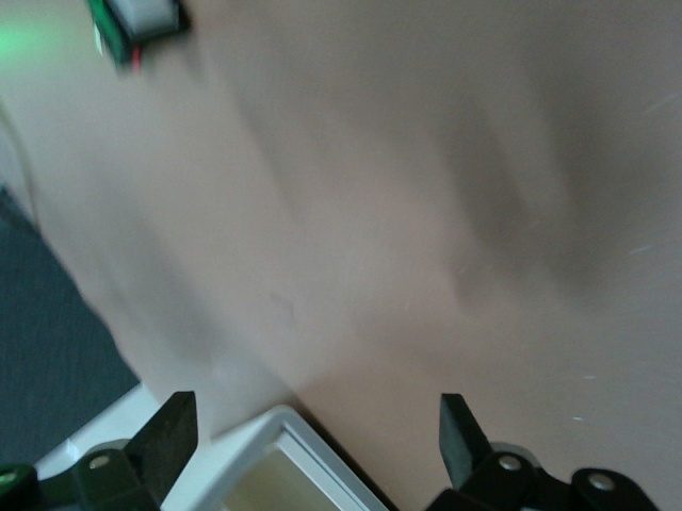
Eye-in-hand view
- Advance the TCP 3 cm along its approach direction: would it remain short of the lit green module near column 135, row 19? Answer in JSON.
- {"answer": false}
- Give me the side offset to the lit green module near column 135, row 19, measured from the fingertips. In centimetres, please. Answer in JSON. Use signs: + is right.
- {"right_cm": -7.4}
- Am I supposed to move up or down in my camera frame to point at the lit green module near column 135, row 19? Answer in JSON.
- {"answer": "up"}
